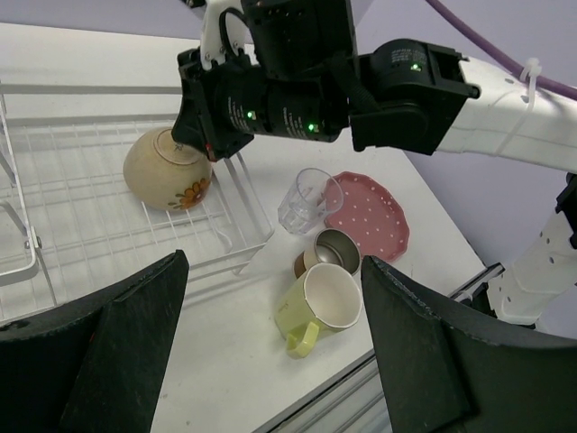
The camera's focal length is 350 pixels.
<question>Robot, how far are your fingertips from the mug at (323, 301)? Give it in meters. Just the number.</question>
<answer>0.332</answer>
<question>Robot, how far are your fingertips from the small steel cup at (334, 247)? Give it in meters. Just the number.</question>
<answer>0.411</answer>
